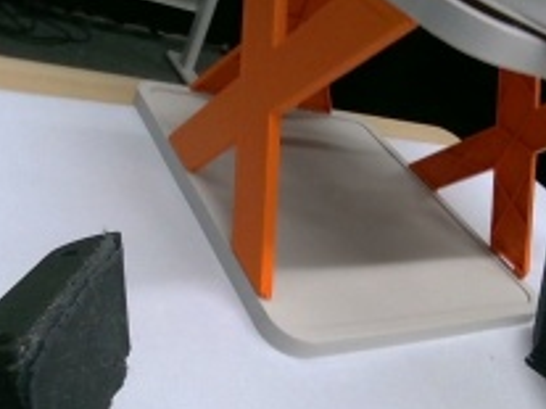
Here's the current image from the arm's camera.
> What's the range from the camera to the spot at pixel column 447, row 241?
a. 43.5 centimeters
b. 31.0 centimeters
a
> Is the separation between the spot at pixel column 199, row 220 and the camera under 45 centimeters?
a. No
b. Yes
b
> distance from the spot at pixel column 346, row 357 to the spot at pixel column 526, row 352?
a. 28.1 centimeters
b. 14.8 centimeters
b
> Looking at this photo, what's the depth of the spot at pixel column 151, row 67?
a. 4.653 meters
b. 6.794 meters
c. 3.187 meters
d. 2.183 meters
d
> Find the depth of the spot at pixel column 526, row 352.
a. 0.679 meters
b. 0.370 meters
b
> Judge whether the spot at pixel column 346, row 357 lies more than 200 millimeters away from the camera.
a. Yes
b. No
a
